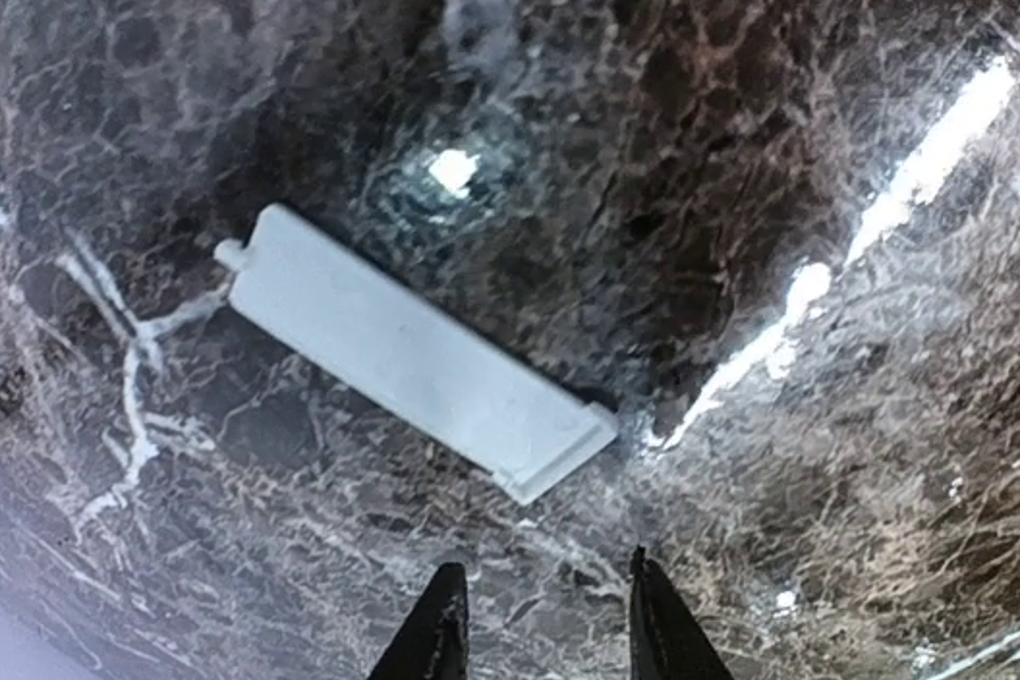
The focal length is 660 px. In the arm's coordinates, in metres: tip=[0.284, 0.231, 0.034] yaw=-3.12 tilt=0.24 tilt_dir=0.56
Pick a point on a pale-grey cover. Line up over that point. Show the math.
Pale-grey cover: at (420, 350)
Where the gripper would land: (573, 485)
Error right in the image ≈ -0.024 m
Error up in the image ≈ 0.030 m
Image right, in the arm's axes = (cos(yaw), sin(yaw)) = (cos(-3.12), sin(-3.12)) = (-1.000, -0.022)
Image up, in the arm's axes = (-sin(yaw), cos(yaw)) = (0.022, -1.000)
Move = error right * image right + error up * image up = -0.024 * (-1.000, -0.022) + 0.030 * (0.022, -1.000) = (0.025, -0.029) m
New position = tip + move = (0.284, 0.231) + (0.025, -0.029) = (0.309, 0.202) m
Distance to move = sqrt(0.025^2 + (-0.029)^2) = 0.038 m
Already lined up (within 0.02 m)? 0.038 >= 0.02, so no
